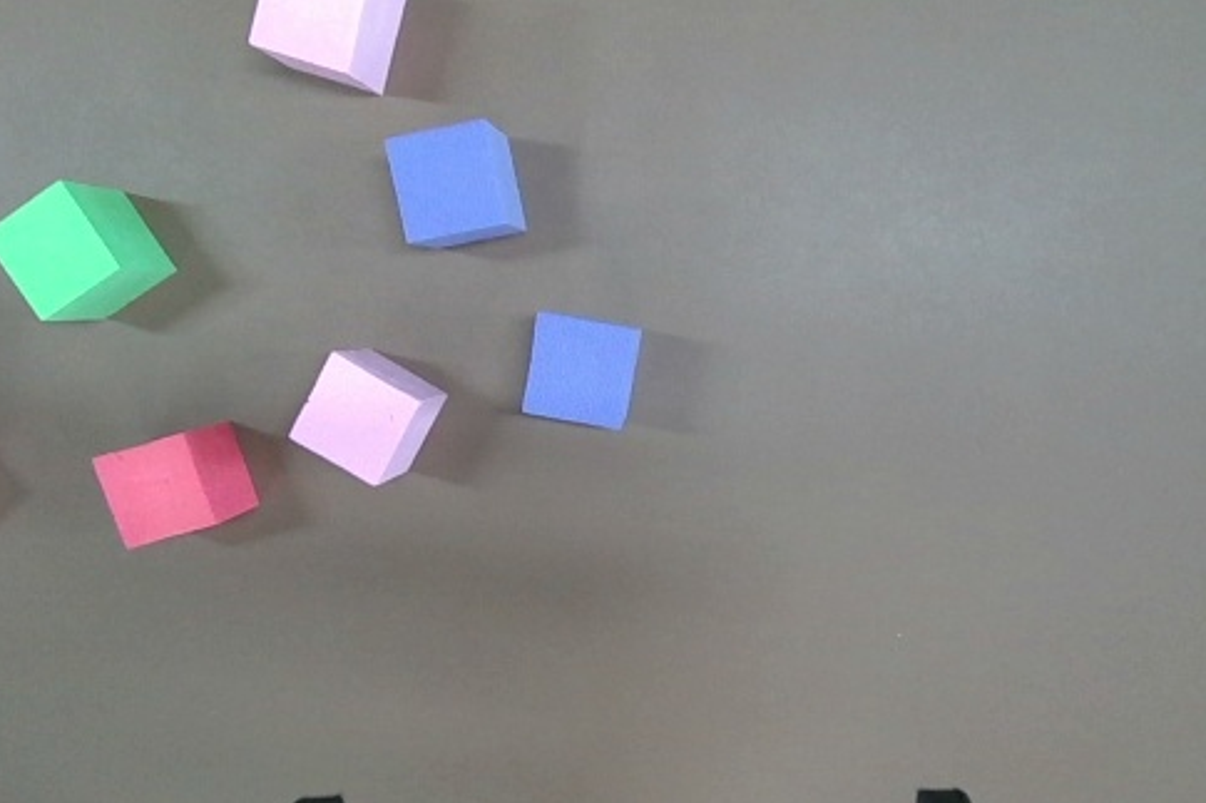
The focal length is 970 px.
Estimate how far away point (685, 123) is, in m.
0.602
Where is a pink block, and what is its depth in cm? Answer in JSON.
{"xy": [329, 8], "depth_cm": 53.9}
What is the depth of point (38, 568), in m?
0.658
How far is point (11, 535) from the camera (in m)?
0.654
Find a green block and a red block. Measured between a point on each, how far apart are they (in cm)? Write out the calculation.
Green block: at (75, 249), depth ≈ 56.2 cm
Red block: at (185, 481), depth ≈ 58.5 cm
Gap in the image plane ≈ 14.7 cm
Depth gap = 58.5 − 56.2 = 2.3 cm
Total distance = √(gap in the image plane² + depth gap²) = √(14.7² + 2.3²) = 14.9 cm
